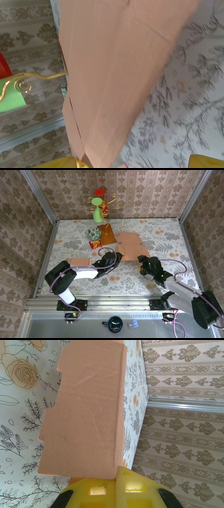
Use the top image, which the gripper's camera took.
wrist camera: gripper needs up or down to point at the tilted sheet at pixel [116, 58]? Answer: up
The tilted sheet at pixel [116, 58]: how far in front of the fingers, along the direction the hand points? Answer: approximately 3.5 cm
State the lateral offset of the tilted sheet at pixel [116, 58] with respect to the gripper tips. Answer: left: 1.0 cm
